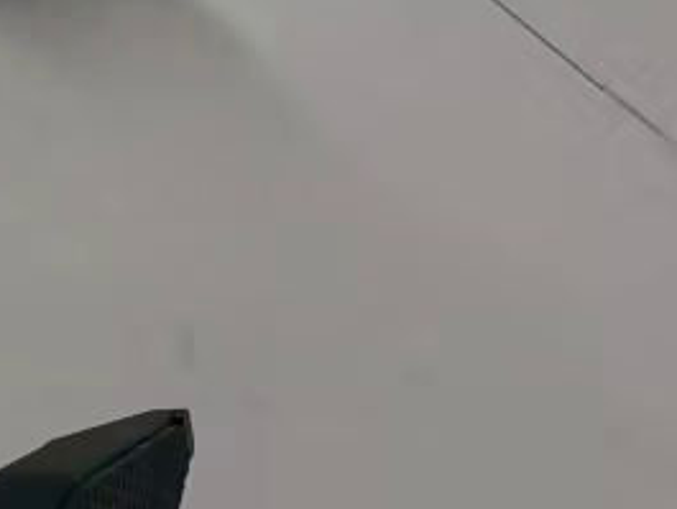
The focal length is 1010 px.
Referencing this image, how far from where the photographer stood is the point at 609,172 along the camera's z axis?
1.091 feet

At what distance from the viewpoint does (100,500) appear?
0.079m

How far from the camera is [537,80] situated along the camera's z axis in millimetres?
367

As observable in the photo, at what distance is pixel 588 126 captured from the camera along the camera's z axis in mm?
351
